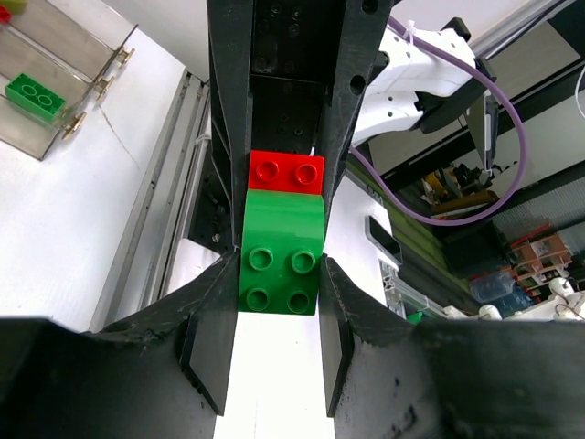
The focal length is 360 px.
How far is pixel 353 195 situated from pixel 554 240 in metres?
4.017

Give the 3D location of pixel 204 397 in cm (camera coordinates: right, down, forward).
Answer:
(-2.2, 4.3, 8.8)

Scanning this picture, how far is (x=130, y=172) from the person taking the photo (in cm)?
45.7

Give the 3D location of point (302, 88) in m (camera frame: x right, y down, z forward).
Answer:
(0.005, -0.073, 0.193)

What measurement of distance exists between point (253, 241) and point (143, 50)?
1.873 feet

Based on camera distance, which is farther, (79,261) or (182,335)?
(79,261)

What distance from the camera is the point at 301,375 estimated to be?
1.703 feet

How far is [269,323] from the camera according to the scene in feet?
1.696

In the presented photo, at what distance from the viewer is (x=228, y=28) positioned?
158 mm

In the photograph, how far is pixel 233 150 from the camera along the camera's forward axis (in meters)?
0.164

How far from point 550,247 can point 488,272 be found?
0.679 metres

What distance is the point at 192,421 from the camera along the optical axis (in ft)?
0.261

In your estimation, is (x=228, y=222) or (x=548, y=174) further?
(x=548, y=174)

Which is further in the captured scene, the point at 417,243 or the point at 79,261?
the point at 417,243

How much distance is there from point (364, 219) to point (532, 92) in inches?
97.75

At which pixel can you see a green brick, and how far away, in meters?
(35, 94), 0.383 meters

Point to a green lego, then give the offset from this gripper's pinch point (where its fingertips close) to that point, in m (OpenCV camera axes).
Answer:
(281, 265), offset (0.002, 0.000, -0.010)

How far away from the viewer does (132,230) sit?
42.9 cm

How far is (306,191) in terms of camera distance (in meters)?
0.155
